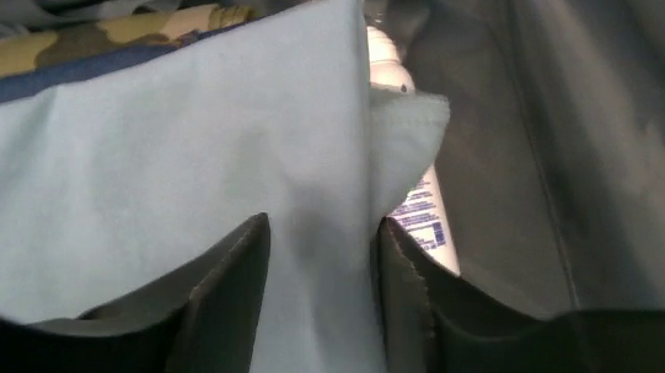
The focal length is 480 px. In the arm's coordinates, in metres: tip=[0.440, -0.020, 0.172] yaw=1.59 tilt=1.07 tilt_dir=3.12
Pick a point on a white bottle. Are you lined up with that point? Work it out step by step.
White bottle: pixel (422, 211)
Spot straight below the gripper: (320, 230)
Gap right in the picture ≈ 0.059 m
Gap up in the picture ≈ 0.018 m
Picture right, in the arm's axes = (cos(yaw), sin(yaw)) = (cos(1.59), sin(1.59)) = (-0.019, 1.000)
Picture up, in the arm's axes = (-sin(yaw), cos(yaw)) = (-1.000, -0.019)
Move = gap right × picture right + gap up × picture up = 0.059 × (-0.019, 1.000) + 0.018 × (-1.000, -0.019) = (-0.019, 0.059) m
Goal = tip + move = (0.440, -0.020) + (-0.019, 0.059) = (0.421, 0.039) m
Distance to move = √((-0.019)² + 0.059²) = 0.062 m
Lined up (within 0.02 m)? 0.062 ≥ 0.02, so no
